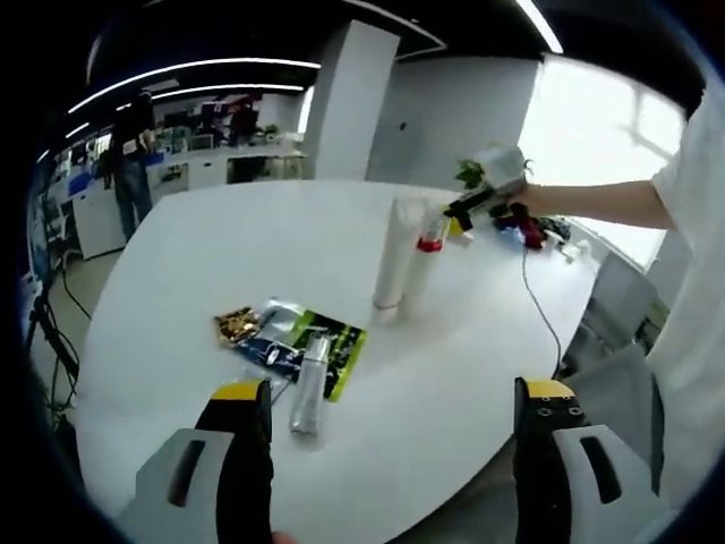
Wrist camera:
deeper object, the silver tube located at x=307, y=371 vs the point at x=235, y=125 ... The point at x=235, y=125
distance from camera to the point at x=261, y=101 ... 3.64 m
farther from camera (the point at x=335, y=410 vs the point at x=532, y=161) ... The point at x=532, y=161
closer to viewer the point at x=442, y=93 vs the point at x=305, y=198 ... The point at x=305, y=198
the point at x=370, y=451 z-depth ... 0.19 m
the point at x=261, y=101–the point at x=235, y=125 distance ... 1.96 m
